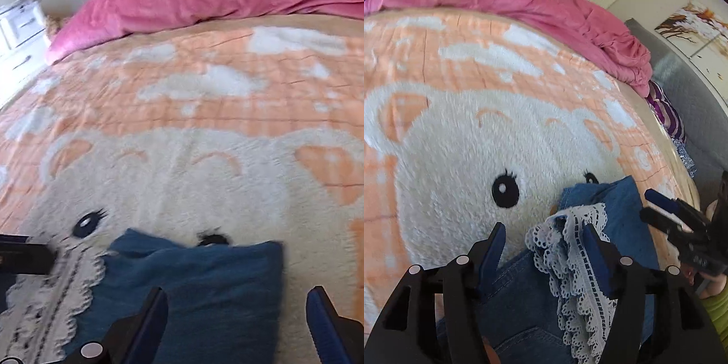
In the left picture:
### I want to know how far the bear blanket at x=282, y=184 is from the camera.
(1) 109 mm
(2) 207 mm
(2)

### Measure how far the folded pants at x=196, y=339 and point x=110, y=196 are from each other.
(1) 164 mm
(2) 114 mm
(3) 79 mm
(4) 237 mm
(1)

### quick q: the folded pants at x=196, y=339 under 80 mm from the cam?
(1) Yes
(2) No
(2)

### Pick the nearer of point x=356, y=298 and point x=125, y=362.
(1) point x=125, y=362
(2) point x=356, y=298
(1)

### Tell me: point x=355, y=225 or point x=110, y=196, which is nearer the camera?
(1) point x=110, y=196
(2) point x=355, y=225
(2)

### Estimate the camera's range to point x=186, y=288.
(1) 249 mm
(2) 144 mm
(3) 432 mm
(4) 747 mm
(2)

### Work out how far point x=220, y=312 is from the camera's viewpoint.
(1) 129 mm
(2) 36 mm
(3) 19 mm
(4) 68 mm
(1)

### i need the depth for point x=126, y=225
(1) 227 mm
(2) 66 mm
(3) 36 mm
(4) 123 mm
(1)

